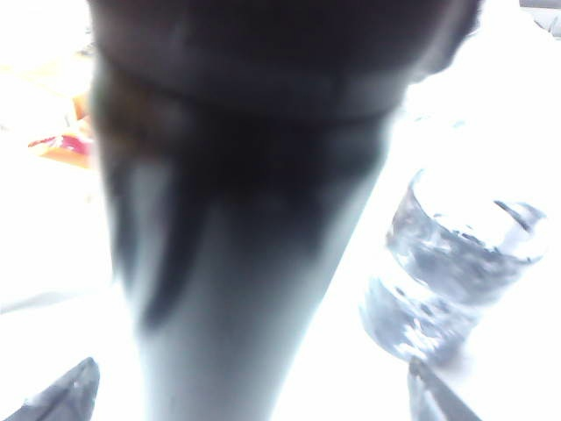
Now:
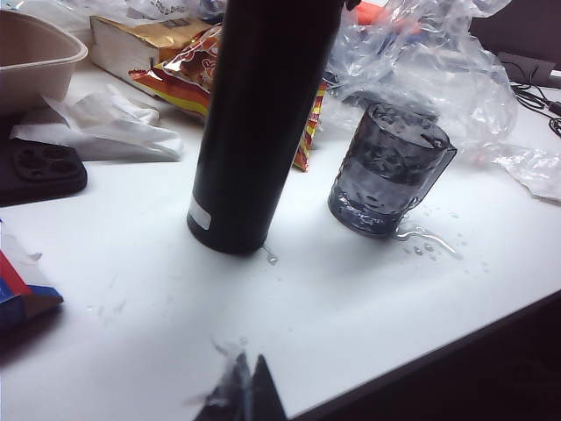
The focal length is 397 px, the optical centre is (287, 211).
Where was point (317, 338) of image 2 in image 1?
out of view
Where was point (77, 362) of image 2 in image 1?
out of view
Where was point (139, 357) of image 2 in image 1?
out of view
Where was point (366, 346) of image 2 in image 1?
out of view
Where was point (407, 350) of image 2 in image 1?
out of view
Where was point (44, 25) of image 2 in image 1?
out of view
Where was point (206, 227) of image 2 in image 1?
out of view
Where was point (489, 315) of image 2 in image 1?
out of view
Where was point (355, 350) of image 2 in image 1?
out of view
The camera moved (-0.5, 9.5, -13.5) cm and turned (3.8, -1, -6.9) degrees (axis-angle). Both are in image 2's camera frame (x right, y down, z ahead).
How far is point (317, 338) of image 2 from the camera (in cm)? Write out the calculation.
Match in image 1: out of view, so can't triangulate
Estimated depth ≈ 26.2 cm
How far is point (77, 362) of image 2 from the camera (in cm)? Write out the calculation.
Match in image 1: out of view, so can't triangulate
Estimated depth ≈ 20.7 cm
